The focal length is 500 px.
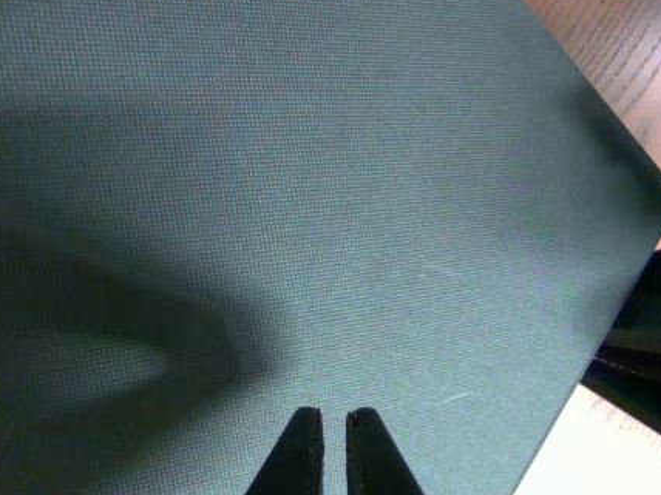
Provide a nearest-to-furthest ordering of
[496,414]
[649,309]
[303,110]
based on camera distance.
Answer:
[303,110] < [496,414] < [649,309]

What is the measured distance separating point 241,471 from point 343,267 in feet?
0.174

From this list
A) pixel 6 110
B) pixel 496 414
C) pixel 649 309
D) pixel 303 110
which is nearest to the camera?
pixel 6 110

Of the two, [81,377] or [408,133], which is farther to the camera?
[408,133]

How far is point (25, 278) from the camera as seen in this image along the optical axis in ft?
0.323

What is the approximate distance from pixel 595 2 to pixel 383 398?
24.7 centimetres

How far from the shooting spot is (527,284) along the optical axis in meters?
0.145

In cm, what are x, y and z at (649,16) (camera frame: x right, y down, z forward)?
(17.6, -12.8, 27.4)

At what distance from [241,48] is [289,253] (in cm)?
4.7

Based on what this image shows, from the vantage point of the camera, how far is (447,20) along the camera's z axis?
0.437 feet

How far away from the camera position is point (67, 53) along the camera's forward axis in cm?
10.1

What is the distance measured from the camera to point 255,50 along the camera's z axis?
0.114 meters

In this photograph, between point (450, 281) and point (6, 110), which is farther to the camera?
point (450, 281)

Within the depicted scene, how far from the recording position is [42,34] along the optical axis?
0.099 m

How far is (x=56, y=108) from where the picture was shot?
0.100m

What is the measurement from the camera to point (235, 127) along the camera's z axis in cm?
11.3

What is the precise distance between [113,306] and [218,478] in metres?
0.045

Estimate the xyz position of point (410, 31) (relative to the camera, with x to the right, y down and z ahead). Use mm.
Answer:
(20, -56, 129)

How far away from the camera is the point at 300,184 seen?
0.390 feet

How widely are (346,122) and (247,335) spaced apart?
0.056m

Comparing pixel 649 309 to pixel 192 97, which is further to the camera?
pixel 649 309

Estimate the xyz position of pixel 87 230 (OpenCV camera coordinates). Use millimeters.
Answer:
(-49, -3, 102)

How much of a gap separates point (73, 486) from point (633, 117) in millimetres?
302
